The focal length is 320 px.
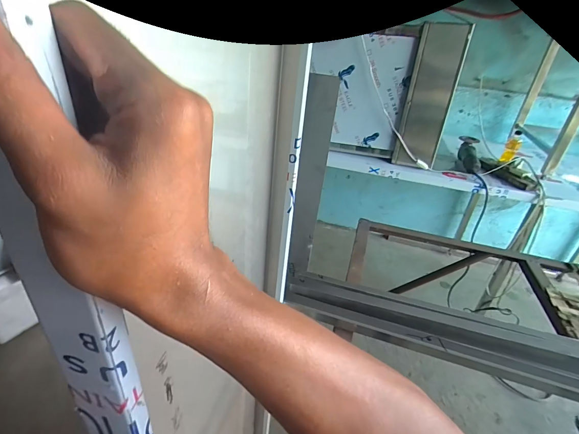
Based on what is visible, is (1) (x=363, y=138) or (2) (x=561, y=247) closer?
(1) (x=363, y=138)

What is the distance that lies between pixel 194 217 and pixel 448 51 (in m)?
1.350

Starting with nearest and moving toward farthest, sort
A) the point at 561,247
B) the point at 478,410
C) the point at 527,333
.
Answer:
the point at 527,333, the point at 478,410, the point at 561,247

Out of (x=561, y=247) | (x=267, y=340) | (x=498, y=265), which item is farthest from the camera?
(x=561, y=247)

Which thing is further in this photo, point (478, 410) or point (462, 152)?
point (462, 152)

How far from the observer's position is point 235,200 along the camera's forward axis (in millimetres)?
547

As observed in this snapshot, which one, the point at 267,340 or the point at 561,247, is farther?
the point at 561,247

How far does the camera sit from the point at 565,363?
2.057 feet

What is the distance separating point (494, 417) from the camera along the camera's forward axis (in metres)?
1.280

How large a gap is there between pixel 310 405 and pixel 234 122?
0.413 meters

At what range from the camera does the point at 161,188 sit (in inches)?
4.50

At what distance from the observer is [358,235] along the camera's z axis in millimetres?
986

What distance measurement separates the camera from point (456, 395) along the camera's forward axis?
4.511 feet

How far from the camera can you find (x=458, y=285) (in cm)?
162.2

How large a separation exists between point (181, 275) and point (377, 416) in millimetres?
145

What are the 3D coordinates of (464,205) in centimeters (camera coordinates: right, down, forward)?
(115.0, -7.3, 209.8)

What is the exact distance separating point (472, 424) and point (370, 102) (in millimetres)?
1343

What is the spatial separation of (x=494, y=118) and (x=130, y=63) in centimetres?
226.5

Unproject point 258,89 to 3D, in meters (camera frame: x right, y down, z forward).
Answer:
(-0.045, -0.188, 0.470)

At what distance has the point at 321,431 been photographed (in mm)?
181

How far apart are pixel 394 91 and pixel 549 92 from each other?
4.034ft

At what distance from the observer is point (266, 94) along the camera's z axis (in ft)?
1.554

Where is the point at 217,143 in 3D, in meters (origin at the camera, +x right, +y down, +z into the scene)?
(-0.114, -0.116, 0.501)
